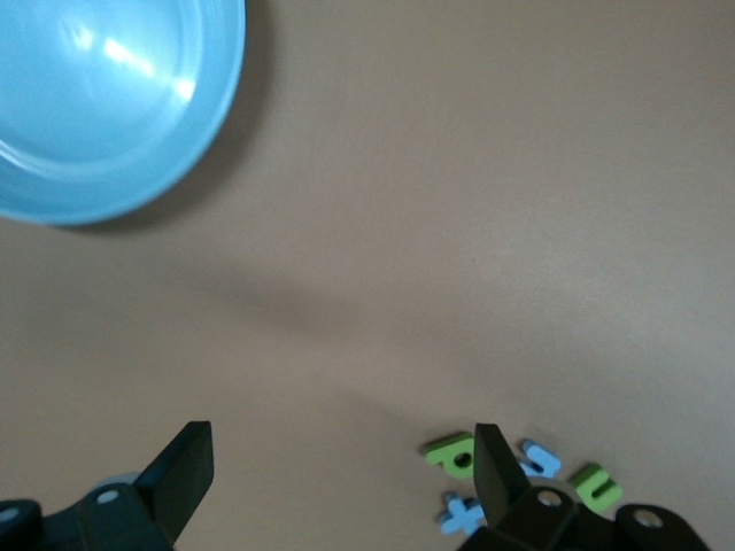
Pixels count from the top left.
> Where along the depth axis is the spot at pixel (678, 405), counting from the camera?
~271 mm
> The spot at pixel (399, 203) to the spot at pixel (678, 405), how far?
~212 mm
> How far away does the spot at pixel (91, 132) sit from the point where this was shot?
~232 mm
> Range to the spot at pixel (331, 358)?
~262 mm
